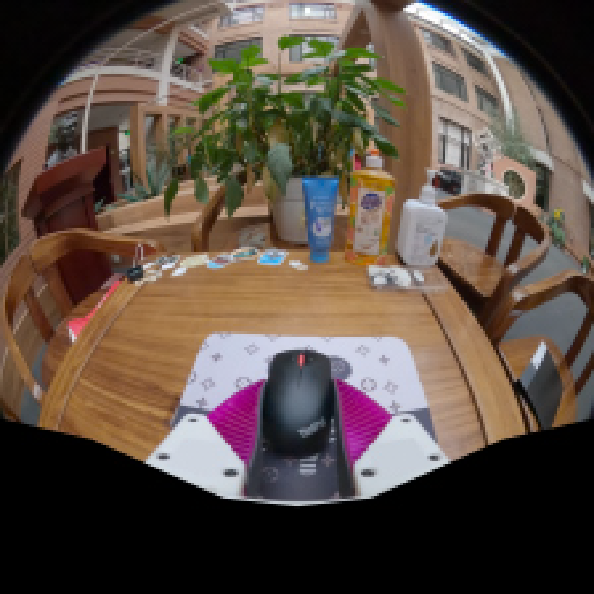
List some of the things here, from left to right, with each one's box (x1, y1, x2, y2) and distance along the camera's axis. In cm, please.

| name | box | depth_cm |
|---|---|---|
| patterned mouse pad | [172, 334, 435, 501] | 24.1 |
| blue sticker | [257, 249, 286, 265] | 45.6 |
| blue squeeze tube | [302, 178, 339, 263] | 36.5 |
| orange dish soap bottle | [345, 148, 395, 265] | 34.6 |
| clear plastic package | [366, 265, 448, 292] | 37.9 |
| white pump bottle | [395, 170, 448, 268] | 37.4 |
| wooden chair | [438, 194, 549, 326] | 66.8 |

